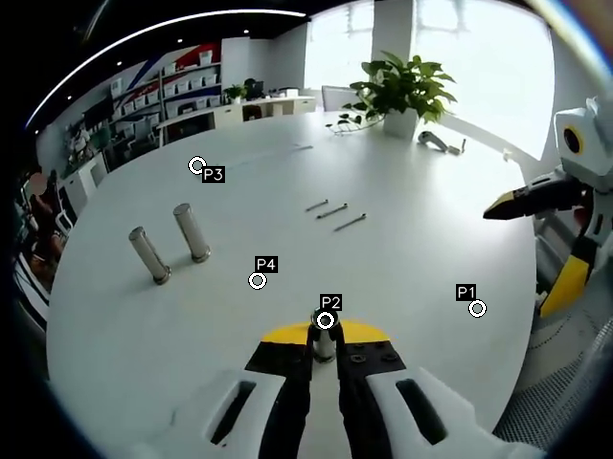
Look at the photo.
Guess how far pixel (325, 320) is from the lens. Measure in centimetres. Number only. 9.8
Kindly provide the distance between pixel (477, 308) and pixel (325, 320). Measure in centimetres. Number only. 18.1
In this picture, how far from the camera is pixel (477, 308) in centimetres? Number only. 15.9
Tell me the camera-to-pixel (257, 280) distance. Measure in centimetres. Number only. 18.6
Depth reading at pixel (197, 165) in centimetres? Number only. 41.0
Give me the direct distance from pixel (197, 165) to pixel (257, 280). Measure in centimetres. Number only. 39.0
